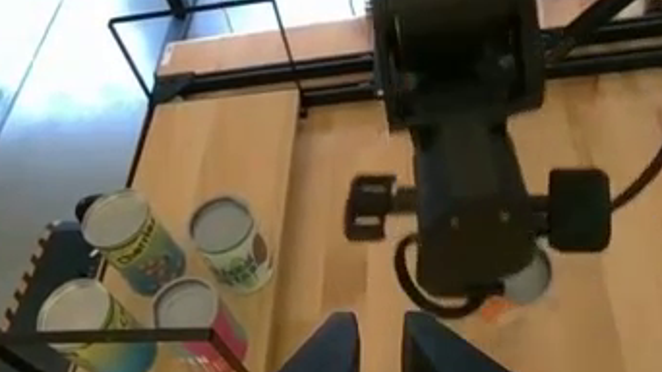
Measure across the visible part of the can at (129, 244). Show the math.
Real span: about 6.1 cm
Edges: (110, 264), (156, 220)
Span in the image = sqrt((156 - 110)^2 + (264 - 220)^2) = 64 px
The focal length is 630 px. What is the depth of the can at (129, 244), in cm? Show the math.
Distance = focal length * real span / span in the image = 630 * 6.1 / 64 = 60.0 cm
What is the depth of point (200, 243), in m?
0.585
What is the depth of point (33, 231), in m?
2.003
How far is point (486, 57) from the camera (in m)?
0.328
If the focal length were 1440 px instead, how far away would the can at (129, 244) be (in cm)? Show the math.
Distance = focal length * real span / span in the image = 1440 * 6.1 / 64 = 137.2 cm
